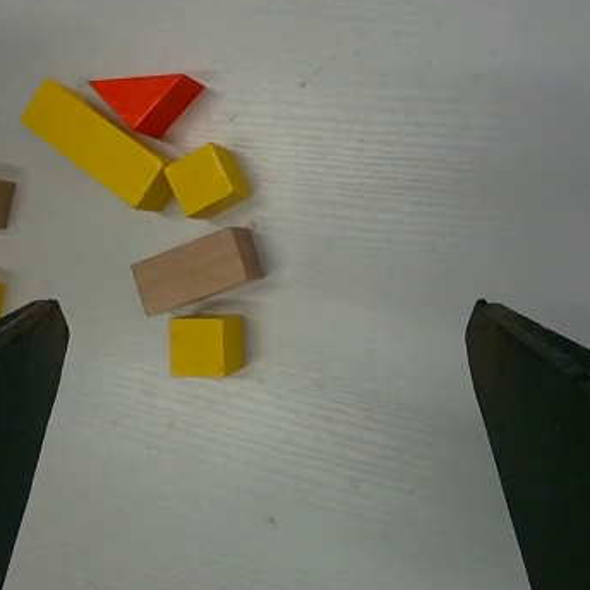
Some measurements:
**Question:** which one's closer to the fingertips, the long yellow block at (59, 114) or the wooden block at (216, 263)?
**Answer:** The wooden block

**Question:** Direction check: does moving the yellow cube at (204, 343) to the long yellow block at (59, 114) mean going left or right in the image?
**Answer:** Left

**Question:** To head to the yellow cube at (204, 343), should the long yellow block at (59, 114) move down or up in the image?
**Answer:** Down

